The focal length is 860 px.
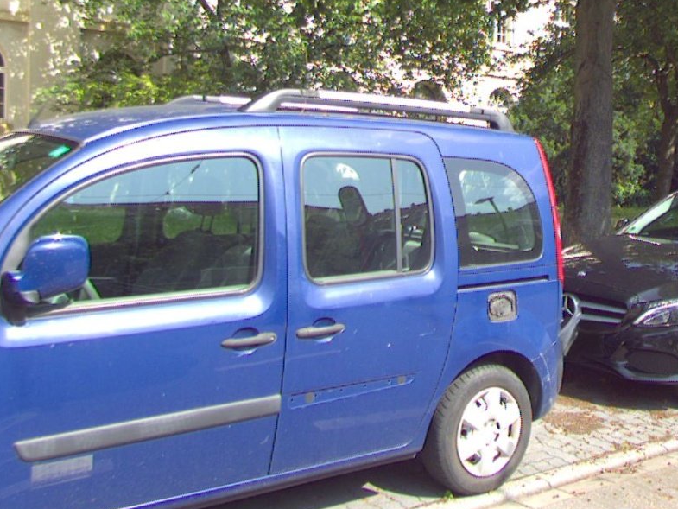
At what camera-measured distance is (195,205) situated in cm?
453

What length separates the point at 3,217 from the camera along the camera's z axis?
9.74 feet

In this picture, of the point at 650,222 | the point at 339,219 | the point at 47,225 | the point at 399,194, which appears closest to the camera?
the point at 47,225

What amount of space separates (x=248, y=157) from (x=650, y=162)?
101 ft

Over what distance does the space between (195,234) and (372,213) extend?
1.37 metres

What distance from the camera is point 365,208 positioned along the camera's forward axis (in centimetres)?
560

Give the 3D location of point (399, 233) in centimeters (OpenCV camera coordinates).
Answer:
(32, -11, 442)

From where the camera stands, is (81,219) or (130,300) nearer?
(81,219)

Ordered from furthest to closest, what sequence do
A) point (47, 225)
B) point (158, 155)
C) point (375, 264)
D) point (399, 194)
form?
point (375, 264)
point (399, 194)
point (158, 155)
point (47, 225)

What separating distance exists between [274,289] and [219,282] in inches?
46.6

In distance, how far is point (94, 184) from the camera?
3132mm

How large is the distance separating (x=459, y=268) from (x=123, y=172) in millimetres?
1613

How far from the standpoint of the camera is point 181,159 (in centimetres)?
338

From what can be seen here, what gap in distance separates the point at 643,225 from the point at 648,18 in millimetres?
12745

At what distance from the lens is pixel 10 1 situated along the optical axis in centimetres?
2461

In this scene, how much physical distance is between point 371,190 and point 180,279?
5.30 feet

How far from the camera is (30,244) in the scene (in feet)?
9.65

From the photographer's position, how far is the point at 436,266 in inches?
153

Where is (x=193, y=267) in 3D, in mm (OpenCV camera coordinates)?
(-700, 53, 4298)

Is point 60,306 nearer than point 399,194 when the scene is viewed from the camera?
No

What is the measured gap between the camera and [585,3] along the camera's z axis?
10731 millimetres

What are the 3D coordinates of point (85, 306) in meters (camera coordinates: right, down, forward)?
(-1.29, 0.25, 4.59)

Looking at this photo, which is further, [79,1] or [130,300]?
[79,1]
